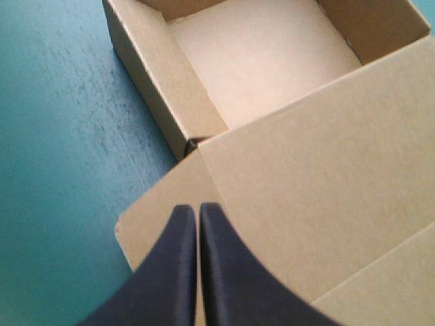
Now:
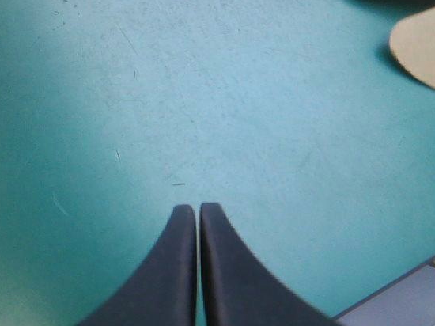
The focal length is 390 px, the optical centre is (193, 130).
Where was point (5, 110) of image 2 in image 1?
[14, 295]
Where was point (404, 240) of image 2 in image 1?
out of view
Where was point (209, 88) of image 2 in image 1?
hidden
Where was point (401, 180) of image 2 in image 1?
out of view
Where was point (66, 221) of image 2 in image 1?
out of view
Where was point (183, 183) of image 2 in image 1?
out of view
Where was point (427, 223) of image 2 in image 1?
out of view
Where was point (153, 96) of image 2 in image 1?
hidden
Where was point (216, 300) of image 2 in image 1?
on the gripper
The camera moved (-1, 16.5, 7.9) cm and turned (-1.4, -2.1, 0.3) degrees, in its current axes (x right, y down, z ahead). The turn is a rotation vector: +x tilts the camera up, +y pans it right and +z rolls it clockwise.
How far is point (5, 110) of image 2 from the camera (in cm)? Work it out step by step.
In image 1: (14, 295)
Lens distortion: small
Corrected for the turn = (14, 295) rotated by (1.4, 2.1, -0.3) degrees = (33, 282)
Disparity in y = 282 - 110 = 172 px
Pixels from centre = 282 - 130 = 152 px
Depth = (focal length × move down - pixels from centre × move ahead) / disparity = (390 × 16.5 - 152 × 7.9) / 172 = (6435 - 1200.8) / 172 = 5234.2 / 172 = 30.4 cm
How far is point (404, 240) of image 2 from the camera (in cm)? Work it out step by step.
In image 1: out of view, so can't triangulate
Depth ≈ 28.7 cm
